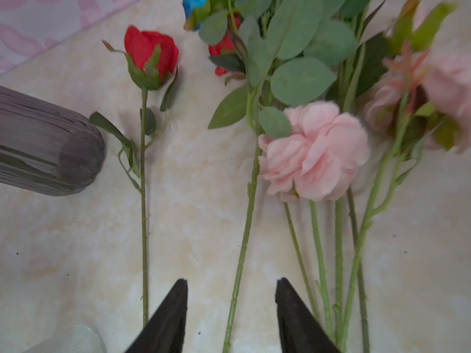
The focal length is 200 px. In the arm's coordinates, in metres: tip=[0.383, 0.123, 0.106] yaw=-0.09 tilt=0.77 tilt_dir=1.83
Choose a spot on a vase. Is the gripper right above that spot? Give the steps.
Vase: at (22, 142)
Where the gripper would land: (260, 261)
Offset right in the picture ~ -0.202 m
Offset up in the picture ~ 0.101 m
Picture right, in the arm's axes = (cos(yaw), sin(yaw)) = (cos(-0.09), sin(-0.09)) = (0.996, -0.090)
Picture up, in the arm's axes = (-sin(yaw), cos(yaw)) = (0.090, 0.996)
Move = offset right * picture right + offset up * picture up = -0.202 * (0.996, -0.090) + 0.101 * (0.090, 0.996) = (-0.192, 0.119) m
Target = tip + move = (0.383, 0.123) + (-0.192, 0.119) = (0.191, 0.242) m
Distance to move = sqrt((-0.192)**2 + 0.119**2) = 0.226 m
Lined up (within 0.02 m)? 0.226 >= 0.02, so no
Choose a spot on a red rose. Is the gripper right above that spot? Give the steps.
Red rose: at (140, 42)
Where the gripper would land: (260, 261)
Offset right in the picture ~ -0.111 m
Offset up in the picture ~ 0.212 m
Picture right, in the arm's axes = (cos(yaw), sin(yaw)) = (cos(-0.09), sin(-0.09)) = (0.996, -0.090)
Picture up, in the arm's axes = (-sin(yaw), cos(yaw)) = (0.090, 0.996)
Move = offset right * picture right + offset up * picture up = -0.111 * (0.996, -0.090) + 0.212 * (0.090, 0.996) = (-0.091, 0.221) m
Target = tip + move = (0.383, 0.123) + (-0.091, 0.221) = (0.292, 0.344) m
Distance to move = sqrt((-0.091)**2 + 0.221**2) = 0.239 m
Lined up (within 0.02 m)? 0.239 >= 0.02, so no
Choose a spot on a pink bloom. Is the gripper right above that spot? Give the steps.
Pink bloom: at (313, 161)
Where the gripper would land: (260, 261)
Offset right in the picture ~ 0.047 m
Offset up in the picture ~ 0.066 m
Picture right, in the arm's axes = (cos(yaw), sin(yaw)) = (cos(-0.09), sin(-0.09)) = (0.996, -0.090)
Picture up, in the arm's axes = (-sin(yaw), cos(yaw)) = (0.090, 0.996)
Move = offset right * picture right + offset up * picture up = 0.047 * (0.996, -0.090) + 0.066 * (0.090, 0.996) = (0.053, 0.062) m
Target = tip + move = (0.383, 0.123) + (0.053, 0.062) = (0.436, 0.185) m
Distance to move = sqrt(0.053**2 + 0.062**2) = 0.082 m
Lined up (within 0.02 m)? 0.082 >= 0.02, so no
